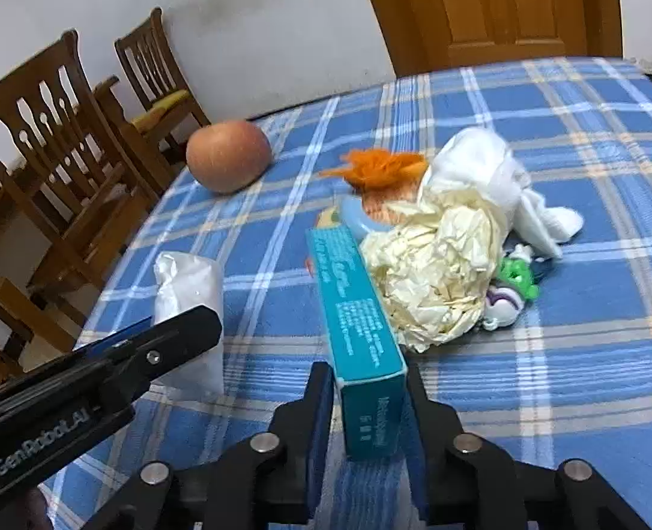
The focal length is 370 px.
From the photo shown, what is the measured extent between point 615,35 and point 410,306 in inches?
62.15

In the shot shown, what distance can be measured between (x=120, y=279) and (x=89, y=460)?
188mm

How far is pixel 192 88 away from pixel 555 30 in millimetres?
1787

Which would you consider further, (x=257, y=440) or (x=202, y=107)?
(x=202, y=107)

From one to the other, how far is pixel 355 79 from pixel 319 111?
1289 mm

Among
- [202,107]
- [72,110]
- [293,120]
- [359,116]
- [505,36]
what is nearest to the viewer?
[359,116]

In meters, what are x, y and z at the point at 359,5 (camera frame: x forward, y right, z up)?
(1.204, 0.107, 1.041)

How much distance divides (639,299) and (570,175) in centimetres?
9.7

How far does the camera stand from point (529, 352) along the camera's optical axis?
0.451 ft

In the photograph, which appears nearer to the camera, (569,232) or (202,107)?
(569,232)

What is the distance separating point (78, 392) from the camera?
0.246 ft

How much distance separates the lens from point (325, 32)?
4.400ft

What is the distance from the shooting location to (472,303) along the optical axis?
0.458 ft

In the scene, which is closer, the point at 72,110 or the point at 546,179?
the point at 546,179

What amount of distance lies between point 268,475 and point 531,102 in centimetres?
31.8

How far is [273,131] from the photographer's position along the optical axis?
40.5 centimetres

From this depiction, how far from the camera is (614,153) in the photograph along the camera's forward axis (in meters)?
0.183

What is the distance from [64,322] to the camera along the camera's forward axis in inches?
43.54

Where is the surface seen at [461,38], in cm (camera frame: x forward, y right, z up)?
(136.9, 58.5, 104.7)

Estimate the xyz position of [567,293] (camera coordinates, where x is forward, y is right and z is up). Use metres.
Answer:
(0.146, 0.112, -0.013)

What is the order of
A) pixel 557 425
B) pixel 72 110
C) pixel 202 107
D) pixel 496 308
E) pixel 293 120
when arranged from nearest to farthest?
pixel 557 425 < pixel 496 308 < pixel 293 120 < pixel 72 110 < pixel 202 107

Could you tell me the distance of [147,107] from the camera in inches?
68.86

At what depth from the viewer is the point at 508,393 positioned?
131 mm
